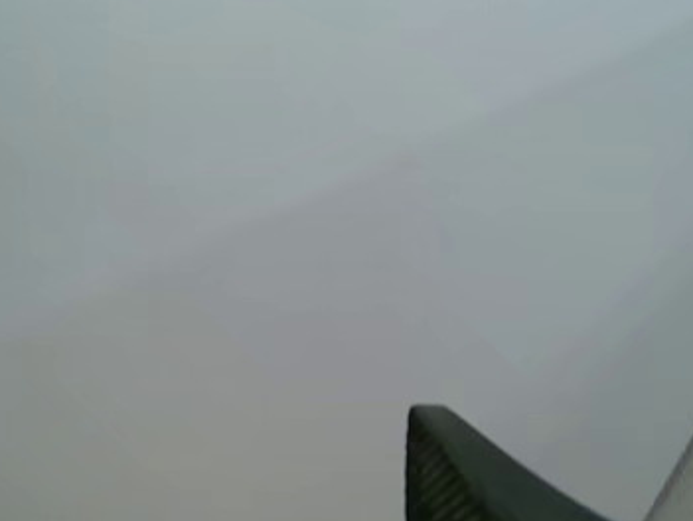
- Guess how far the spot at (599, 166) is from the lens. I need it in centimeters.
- The spot at (599, 166) sits about 40.6 centimeters away.
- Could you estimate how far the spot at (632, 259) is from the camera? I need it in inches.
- Estimated at 17.5 inches.
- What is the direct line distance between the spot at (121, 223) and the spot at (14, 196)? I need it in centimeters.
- roughly 4.9 centimeters
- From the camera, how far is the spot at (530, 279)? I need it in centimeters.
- The spot at (530, 279) sits about 43.1 centimeters away.
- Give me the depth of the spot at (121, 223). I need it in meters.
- It's 0.348 meters away.
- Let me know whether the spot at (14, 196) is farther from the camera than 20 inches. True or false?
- False.
